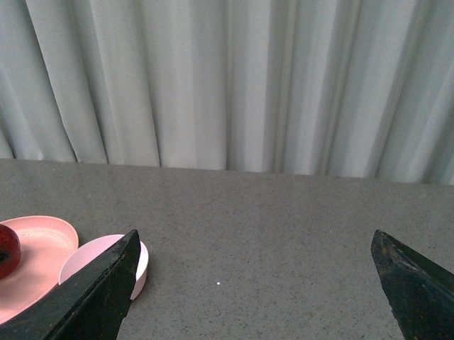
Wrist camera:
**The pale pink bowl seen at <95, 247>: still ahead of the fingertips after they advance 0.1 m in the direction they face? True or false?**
true

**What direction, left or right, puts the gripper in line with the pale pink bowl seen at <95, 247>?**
Going by the photo, left.

